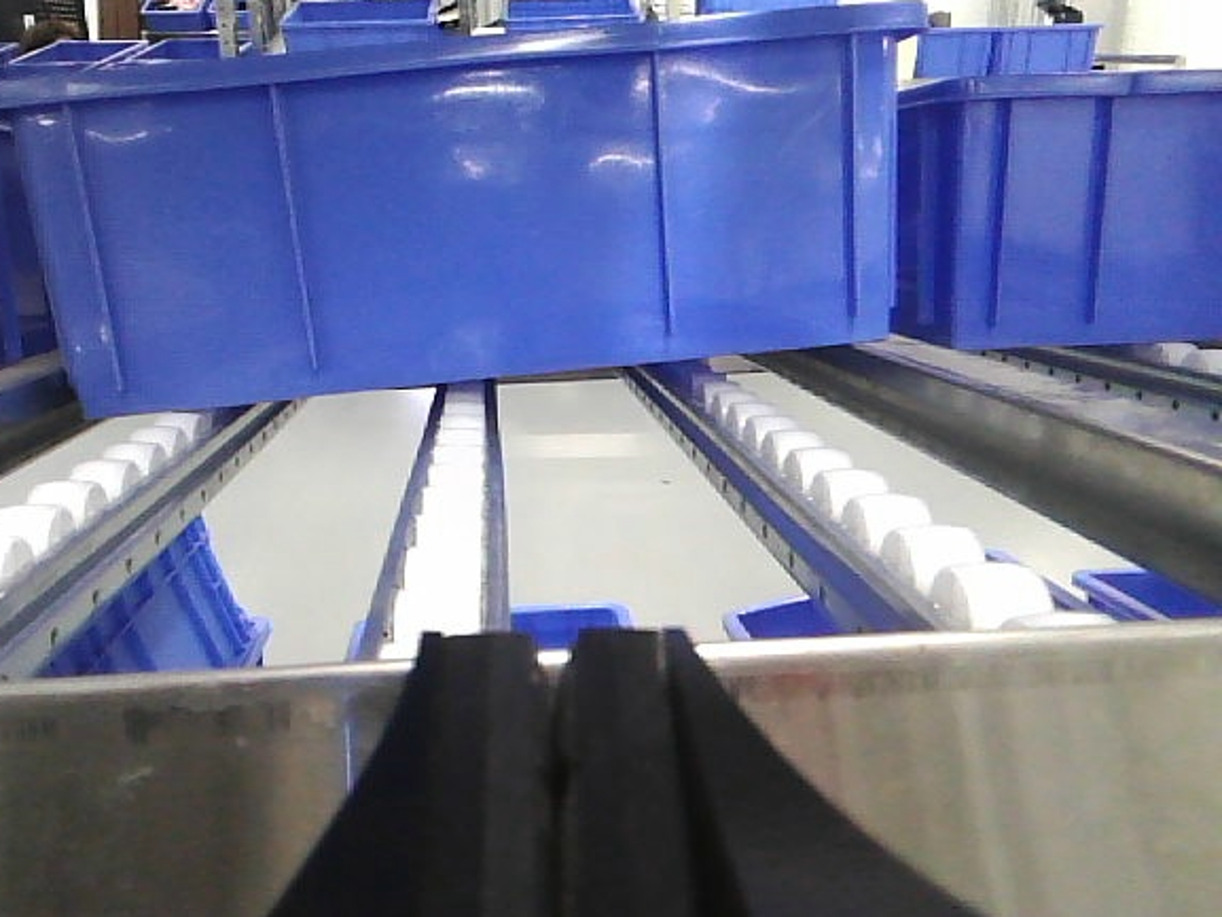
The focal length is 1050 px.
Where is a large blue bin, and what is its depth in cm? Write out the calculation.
Location: (668, 191)
Opposite edges: (42, 246), (893, 176)
Size in the image = sqrt((893 - 42)^2 + (246 - 176)^2) = 854 px
True size: about 42.3 cm
Depth = focal length * true size / size in the image = 1050 * 42.3 / 854 = 52.0 cm
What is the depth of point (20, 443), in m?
0.579
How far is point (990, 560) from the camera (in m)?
0.336
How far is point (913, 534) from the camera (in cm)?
33.1
